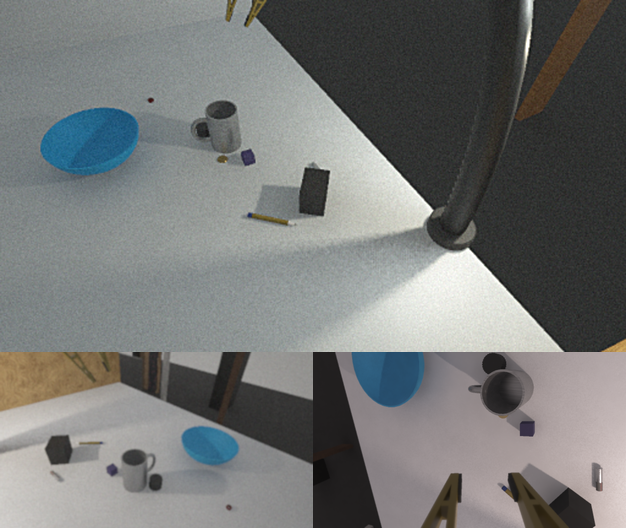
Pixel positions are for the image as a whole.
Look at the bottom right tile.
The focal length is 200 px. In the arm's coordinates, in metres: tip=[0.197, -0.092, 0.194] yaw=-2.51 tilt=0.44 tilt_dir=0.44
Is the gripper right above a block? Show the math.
Block: pixel (574, 510)
Going straight down, the gripper lands at: (538, 405)
Offset right in the image ≈ 0.079 m
Offset up in the image ≈ -0.161 m
Image right, in the arm's axes = (cos(yaw), sin(yaw)) = (cos(-2.51), sin(-2.51)) = (-0.807, -0.590)
Image up, in the arm's axes = (-sin(yaw), cos(yaw)) = (0.590, -0.807)
Move = offset right × image right + offset up × image up = 0.079 × (-0.807, -0.590) + (-0.161) × (0.590, -0.807) = (-0.159, 0.083) m
New position = tip + move = (0.197, -0.092) + (-0.159, 0.083) = (0.038, -0.009) m
Length of the move = √((-0.159)² + 0.083²) = 0.179 m
Lined up (within 0.02 m)? 0.179 ≥ 0.02, so no
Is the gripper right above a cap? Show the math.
Cap: pixel (493, 362)
Going straight down, the gripper lands at: (538, 405)
Offset right in the image ≈ -0.081 m
Offset up in the image ≈ 0.075 m
Image right, in the arm's axes = (cos(yaw), sin(yaw)) = (cos(-2.51), sin(-2.51)) = (-0.807, -0.590)
Image up, in the arm's axes = (-sin(yaw), cos(yaw)) = (0.590, -0.807)
Move = offset right × image right + offset up × image up = -0.081 × (-0.807, -0.590) + 0.075 × (0.590, -0.807) = (0.110, -0.013) m
New position = tip + move = (0.197, -0.092) + (0.110, -0.013) = (0.307, -0.105) m
Length of the move = √(0.110² + (-0.013)²) = 0.111 m
Lined up (within 0.02 m)? 0.111 ≥ 0.02, so no
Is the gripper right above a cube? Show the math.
Cube: pixel (527, 428)
Going straight down, the gripper lands at: (538, 405)
Offset right in the image ≈ -0.013 m
Offset up in the image ≈ -0.039 m
Image right, in the arm's axes = (cos(yaw), sin(yaw)) = (cos(-2.51), sin(-2.51)) = (-0.807, -0.590)
Image up, in the arm's axes = (-sin(yaw), cos(yaw)) = (0.590, -0.807)
Move = offset right × image right + offset up × image up = -0.013 × (-0.807, -0.590) + (-0.039) × (0.590, -0.807) = (-0.013, 0.039) m
New position = tip + move = (0.197, -0.092) + (-0.013, 0.039) = (0.184, -0.053) m
Length of the move = √((-0.013)² + 0.039²) = 0.041 m
Lined up (within 0.02 m)? 0.041 ≥ 0.02, so no
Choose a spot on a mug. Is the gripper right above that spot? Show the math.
Mug: pixel (505, 391)
Going straight down, the gripper lands at: (538, 405)
Offset right in the image ≈ -0.065 m
Offset up in the image ≈ 0.025 m
Image right, in the arm's axes = (cos(yaw), sin(yaw)) = (cos(-2.51), sin(-2.51)) = (-0.807, -0.590)
Image up, in the arm's axes = (-sin(yaw), cos(yaw)) = (0.590, -0.807)
Move = offset right × image right + offset up × image up = -0.065 × (-0.807, -0.590) + 0.025 × (0.590, -0.807) = (0.067, 0.018) m
New position = tip + move = (0.197, -0.092) + (0.067, 0.018) = (0.264, -0.074) m
Length of the move = √(0.067² + 0.018²) = 0.069 m
Lined up (within 0.02 m)? 0.069 ≥ 0.02, so no
